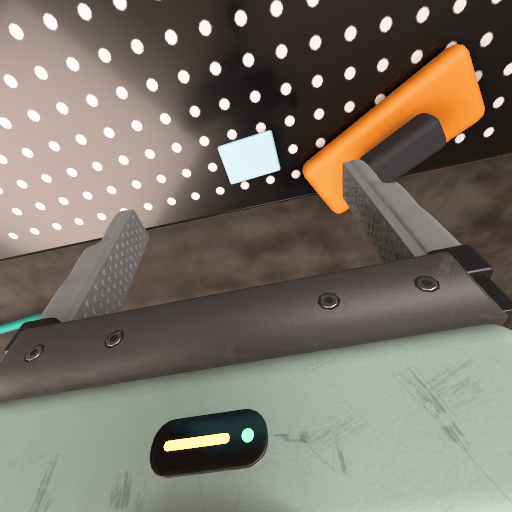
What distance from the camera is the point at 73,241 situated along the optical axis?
273 millimetres

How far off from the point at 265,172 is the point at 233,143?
0.04 metres

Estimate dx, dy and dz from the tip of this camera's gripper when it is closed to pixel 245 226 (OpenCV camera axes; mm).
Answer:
(-2, -2, 138)

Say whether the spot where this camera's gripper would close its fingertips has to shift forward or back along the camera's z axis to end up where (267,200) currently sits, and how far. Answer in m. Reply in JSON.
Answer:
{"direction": "forward", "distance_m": 0.106}

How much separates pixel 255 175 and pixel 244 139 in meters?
0.03

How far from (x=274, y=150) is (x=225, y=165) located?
0.04 meters

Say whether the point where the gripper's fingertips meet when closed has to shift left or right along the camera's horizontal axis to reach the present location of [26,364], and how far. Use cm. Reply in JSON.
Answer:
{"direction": "left", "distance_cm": 4.4}

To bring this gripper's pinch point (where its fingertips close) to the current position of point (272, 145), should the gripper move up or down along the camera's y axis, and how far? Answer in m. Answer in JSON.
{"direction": "up", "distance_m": 0.059}

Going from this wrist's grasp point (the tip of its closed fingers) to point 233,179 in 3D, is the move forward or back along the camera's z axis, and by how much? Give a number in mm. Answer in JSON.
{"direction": "forward", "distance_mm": 87}

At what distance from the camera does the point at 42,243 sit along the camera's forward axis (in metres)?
0.27

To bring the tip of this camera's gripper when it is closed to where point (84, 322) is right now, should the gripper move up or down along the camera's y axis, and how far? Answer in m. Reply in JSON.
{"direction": "down", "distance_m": 0.046}

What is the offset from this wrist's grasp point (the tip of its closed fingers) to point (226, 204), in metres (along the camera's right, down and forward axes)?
(-0.018, -0.019, 0.107)

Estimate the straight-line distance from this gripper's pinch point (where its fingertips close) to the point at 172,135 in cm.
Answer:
10.7

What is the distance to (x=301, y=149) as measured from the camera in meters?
0.23

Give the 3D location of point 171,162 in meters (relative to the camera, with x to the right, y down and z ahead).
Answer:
(-0.070, -0.077, 0.228)

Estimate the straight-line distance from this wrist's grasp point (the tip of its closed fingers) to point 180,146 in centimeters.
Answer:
10.5

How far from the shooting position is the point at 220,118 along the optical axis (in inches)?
8.22

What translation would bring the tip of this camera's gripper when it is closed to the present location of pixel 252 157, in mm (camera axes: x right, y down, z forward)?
(6, -51, 76)

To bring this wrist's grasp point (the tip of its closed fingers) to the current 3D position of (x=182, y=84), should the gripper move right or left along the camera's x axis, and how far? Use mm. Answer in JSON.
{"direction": "left", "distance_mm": 42}

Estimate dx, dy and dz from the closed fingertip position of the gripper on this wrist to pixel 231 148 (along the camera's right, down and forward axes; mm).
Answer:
(-10, -57, 70)
